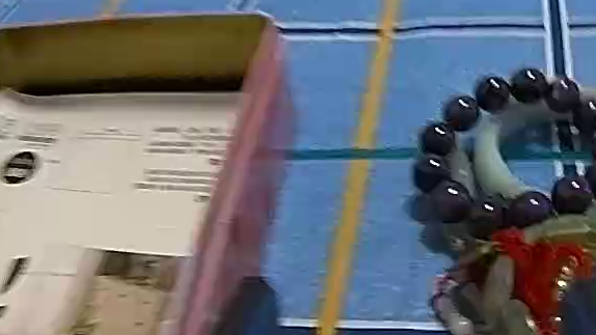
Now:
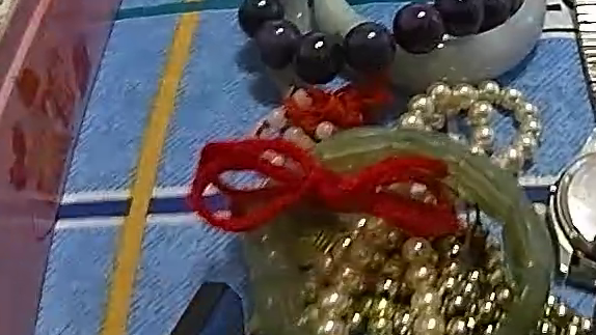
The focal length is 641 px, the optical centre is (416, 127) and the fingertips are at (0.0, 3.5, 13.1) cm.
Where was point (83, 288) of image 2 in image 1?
out of view
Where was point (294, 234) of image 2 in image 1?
out of view
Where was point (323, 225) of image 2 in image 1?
out of view
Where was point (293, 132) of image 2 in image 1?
[466, 282]
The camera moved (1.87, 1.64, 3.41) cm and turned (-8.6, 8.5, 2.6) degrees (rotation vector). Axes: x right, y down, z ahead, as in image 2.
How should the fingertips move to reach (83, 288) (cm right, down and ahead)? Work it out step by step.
In image 1: out of view, so can't triangulate
Estimated depth ≈ 13.8 cm
Right of the camera ≈ -8.2 cm
Down from the camera ≈ 3.9 cm
Offset = (right, down, depth) - fingertips = (-8.2, 3.9, 13.8) - (0.0, 3.5, 13.1) = (-8.2, 0.4, 0.7) cm
Between the fingers? no
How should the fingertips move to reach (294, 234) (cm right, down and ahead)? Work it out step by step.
In image 1: out of view, so can't triangulate
Estimated depth ≈ 13.8 cm
Right of the camera = (x - centre x) · depth / focal length = (294 - 416) · 13.8 / 641 = -2.6 cm
Down from the camera = (y - centre y) · depth / focal length = (234 - 127) · 13.8 / 641 = 2.3 cm
Offset = (right, down, depth) - fingertips = (-2.6, 2.3, 13.8) - (0.0, 3.5, 13.1) = (-2.6, -1.2, 0.7) cm
Between the fingers? maybe
